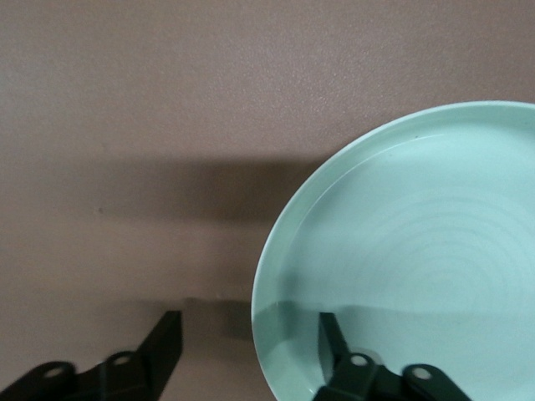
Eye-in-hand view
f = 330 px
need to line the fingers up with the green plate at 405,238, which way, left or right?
Right
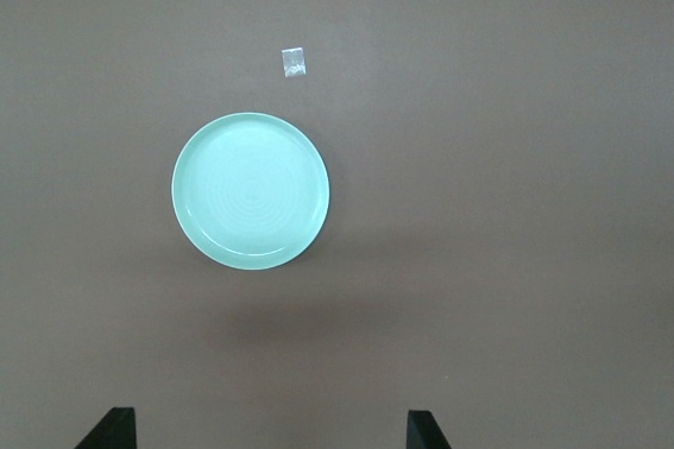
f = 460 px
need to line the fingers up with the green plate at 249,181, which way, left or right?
Left
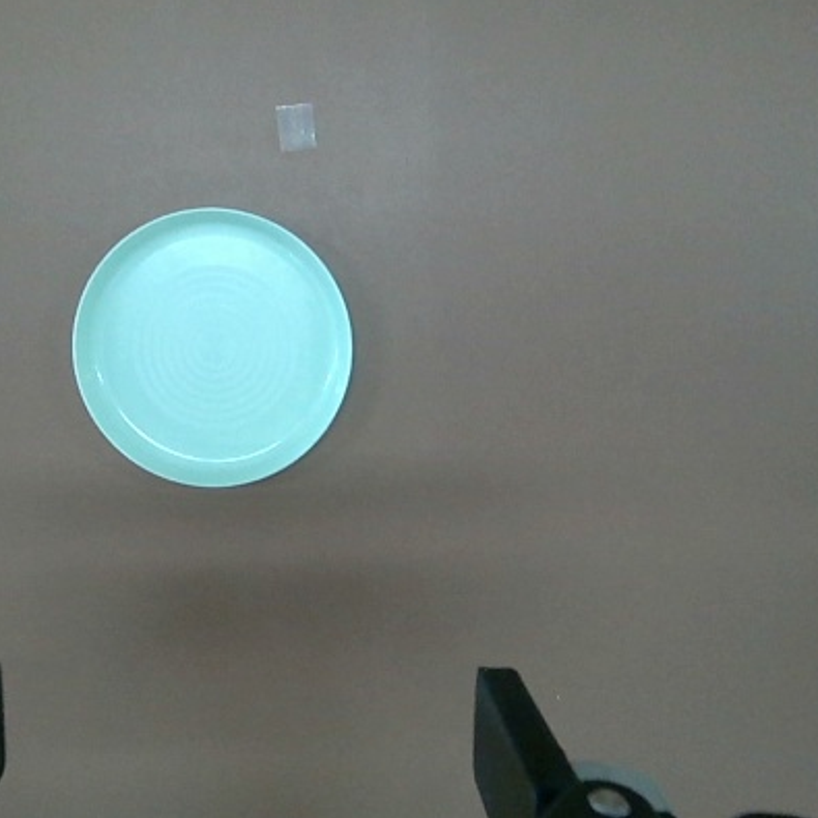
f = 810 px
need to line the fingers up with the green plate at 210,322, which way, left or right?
Left
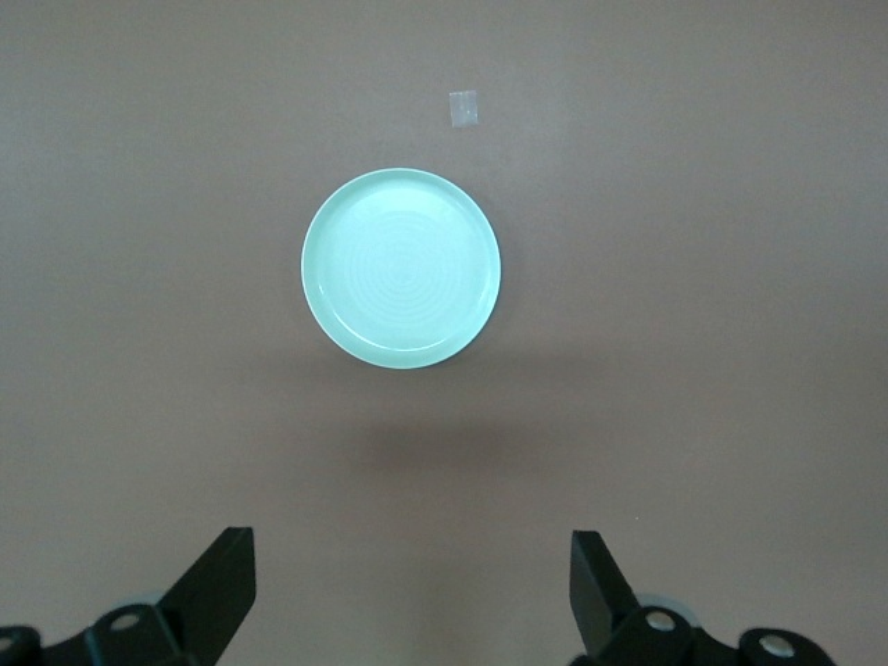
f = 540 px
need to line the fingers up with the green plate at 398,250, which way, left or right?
Left
